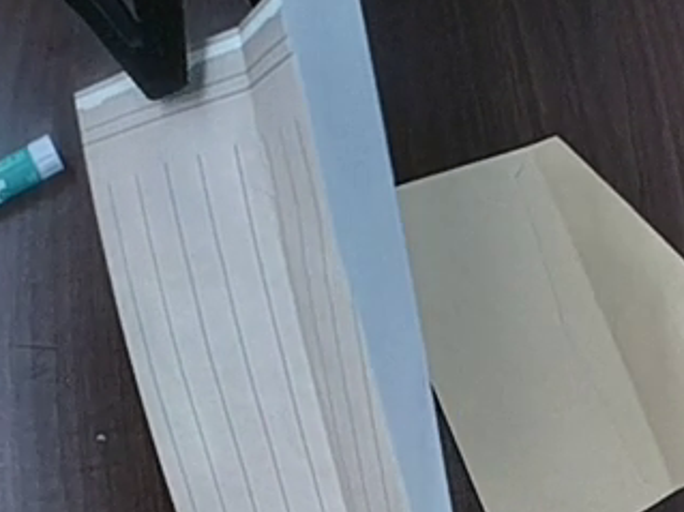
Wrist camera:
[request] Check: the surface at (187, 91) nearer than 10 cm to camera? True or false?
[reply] false
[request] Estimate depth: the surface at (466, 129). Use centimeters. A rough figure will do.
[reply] ~41 cm
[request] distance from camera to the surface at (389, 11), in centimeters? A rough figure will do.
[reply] ~42 cm
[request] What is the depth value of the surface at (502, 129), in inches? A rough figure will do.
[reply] ~16 in
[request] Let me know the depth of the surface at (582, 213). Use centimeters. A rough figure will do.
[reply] ~40 cm
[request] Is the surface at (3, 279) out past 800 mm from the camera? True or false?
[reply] false
